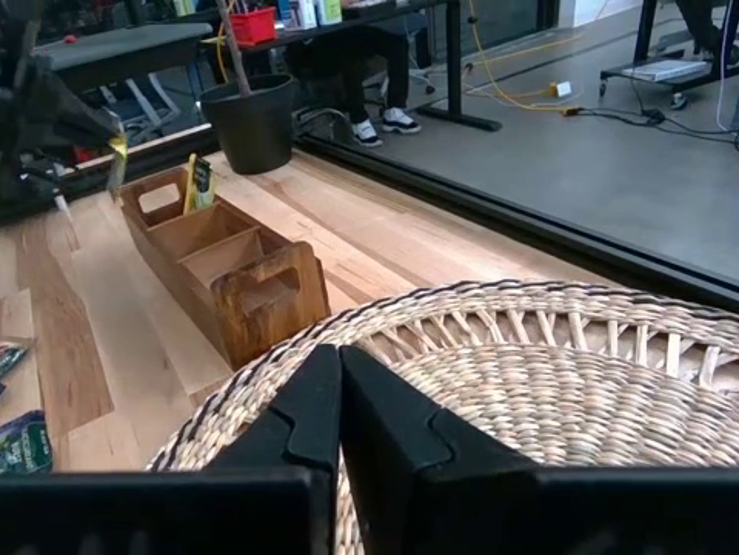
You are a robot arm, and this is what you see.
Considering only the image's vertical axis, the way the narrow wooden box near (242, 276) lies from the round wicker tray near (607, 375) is up.
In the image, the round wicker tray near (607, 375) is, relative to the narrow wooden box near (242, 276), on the right.
